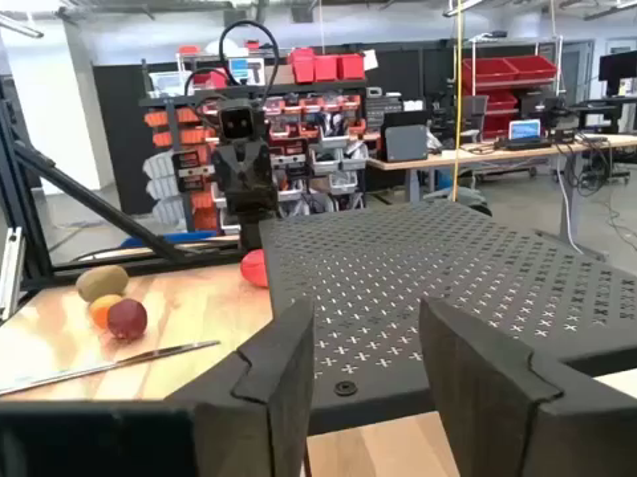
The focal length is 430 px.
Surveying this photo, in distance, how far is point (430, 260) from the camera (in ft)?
1.023

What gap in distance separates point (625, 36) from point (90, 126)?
6.356 metres

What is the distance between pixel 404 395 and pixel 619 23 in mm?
6455

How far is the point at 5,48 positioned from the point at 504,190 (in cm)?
575.5

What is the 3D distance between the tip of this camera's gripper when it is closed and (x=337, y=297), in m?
0.158

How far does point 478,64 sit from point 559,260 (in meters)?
5.532

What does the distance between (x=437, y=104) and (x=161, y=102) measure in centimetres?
351.2

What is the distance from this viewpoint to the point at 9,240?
672mm

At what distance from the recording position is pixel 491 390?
0.222ft

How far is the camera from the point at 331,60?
7.682 feet

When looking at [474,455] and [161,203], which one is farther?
[161,203]

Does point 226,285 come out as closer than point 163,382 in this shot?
No

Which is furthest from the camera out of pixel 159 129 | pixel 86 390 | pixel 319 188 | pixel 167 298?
pixel 159 129

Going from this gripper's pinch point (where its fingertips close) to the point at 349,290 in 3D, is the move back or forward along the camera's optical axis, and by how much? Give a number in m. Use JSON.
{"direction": "forward", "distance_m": 0.165}

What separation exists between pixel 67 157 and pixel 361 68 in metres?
4.040

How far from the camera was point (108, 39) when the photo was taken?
470.5cm

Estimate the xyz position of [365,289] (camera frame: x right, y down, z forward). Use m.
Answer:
(0.030, 0.033, 0.274)

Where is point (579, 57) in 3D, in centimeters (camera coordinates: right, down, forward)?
(315.4, -219.1, 509.1)

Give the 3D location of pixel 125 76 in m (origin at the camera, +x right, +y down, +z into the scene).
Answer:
(-1.960, -1.649, 4.347)

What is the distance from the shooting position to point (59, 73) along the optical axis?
15.556ft

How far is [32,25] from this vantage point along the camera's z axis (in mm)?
4614

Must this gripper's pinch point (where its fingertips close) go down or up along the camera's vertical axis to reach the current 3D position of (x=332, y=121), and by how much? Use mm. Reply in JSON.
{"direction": "up", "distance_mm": 672}

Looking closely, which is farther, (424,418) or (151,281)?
(151,281)

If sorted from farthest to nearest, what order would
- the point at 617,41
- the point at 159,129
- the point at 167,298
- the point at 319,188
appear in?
the point at 617,41, the point at 159,129, the point at 319,188, the point at 167,298

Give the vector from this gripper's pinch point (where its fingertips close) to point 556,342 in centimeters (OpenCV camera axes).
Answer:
(9.9, 2.9, 8.7)

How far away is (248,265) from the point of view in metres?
0.641

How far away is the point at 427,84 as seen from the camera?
16.880 ft
